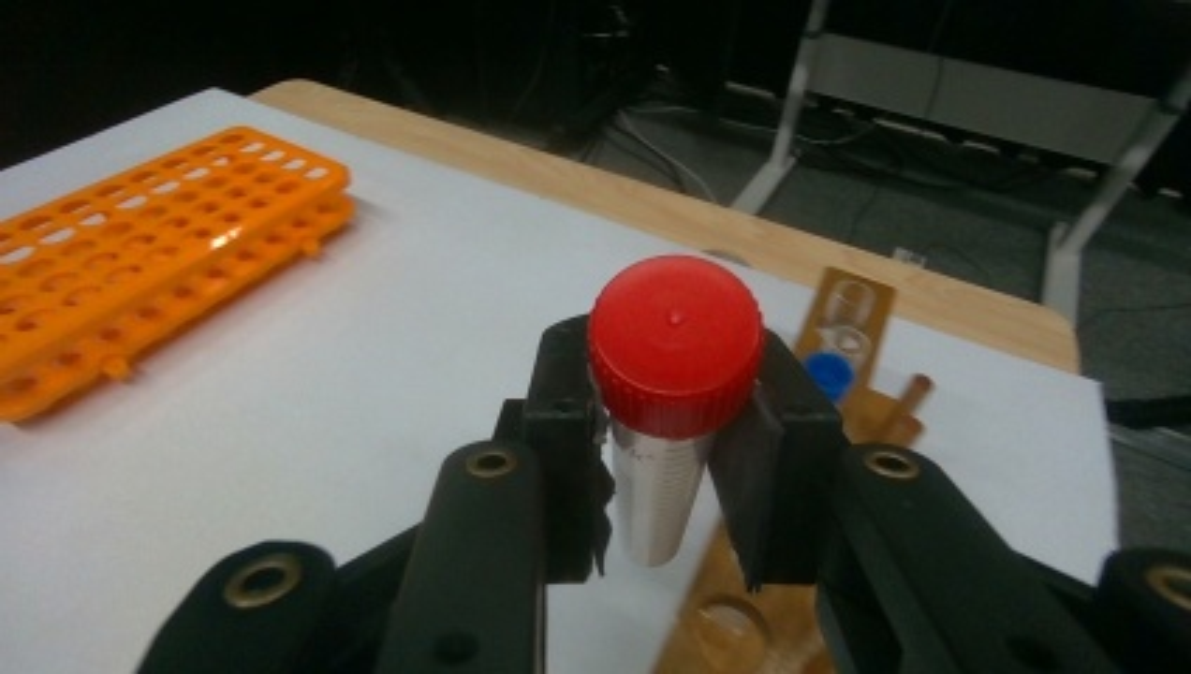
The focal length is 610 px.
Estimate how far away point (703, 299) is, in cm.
8.3
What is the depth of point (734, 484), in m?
0.087
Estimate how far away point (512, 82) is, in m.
1.596
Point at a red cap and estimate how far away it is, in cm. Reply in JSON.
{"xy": [675, 335], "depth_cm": 8.0}
